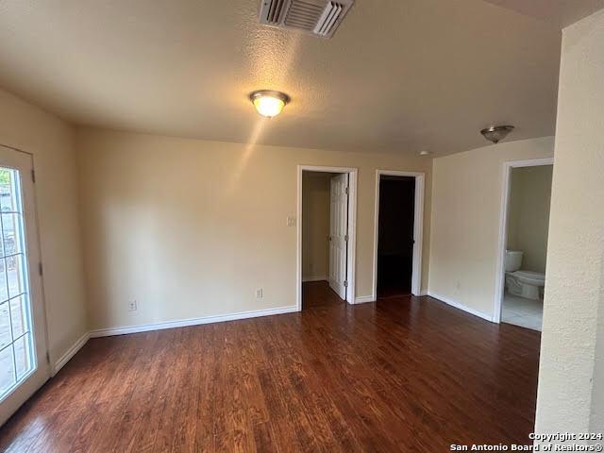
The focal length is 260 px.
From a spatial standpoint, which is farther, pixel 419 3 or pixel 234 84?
pixel 234 84

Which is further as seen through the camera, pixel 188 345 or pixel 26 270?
pixel 188 345

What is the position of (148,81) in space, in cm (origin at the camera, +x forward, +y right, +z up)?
(173, -102, 96)

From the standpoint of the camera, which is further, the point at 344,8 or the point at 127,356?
the point at 127,356

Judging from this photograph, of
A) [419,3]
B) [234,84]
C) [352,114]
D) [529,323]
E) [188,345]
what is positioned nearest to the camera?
[419,3]

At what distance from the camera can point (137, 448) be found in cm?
163

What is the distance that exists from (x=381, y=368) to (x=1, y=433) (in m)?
2.84

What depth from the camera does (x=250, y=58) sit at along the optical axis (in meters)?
1.45

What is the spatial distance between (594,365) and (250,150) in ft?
11.1

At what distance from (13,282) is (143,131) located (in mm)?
1814

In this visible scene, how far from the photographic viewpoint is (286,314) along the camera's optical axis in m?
3.67

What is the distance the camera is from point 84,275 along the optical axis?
288cm

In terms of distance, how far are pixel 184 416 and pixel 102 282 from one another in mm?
1933

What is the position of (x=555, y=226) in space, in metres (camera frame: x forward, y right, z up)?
(0.76, 0.73, 0.00)

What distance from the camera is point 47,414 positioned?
1.90 meters

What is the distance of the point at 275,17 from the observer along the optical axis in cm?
110

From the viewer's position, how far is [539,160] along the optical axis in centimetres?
298

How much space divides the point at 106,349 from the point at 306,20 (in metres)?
3.42

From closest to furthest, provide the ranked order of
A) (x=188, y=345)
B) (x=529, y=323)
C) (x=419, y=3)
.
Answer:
(x=419, y=3) < (x=188, y=345) < (x=529, y=323)

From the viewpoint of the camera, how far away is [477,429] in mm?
1776

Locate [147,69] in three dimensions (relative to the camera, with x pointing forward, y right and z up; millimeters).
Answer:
(1574, -928, 945)

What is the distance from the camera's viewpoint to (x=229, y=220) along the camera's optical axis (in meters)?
3.39

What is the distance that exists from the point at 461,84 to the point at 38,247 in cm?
344
